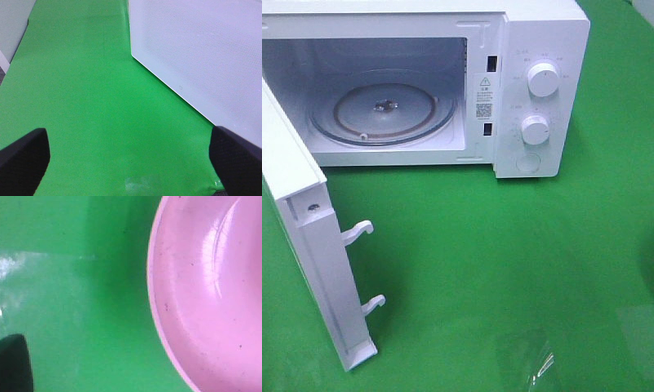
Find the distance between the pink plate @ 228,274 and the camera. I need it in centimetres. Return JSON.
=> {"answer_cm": 24.5}
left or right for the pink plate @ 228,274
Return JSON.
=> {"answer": "right"}
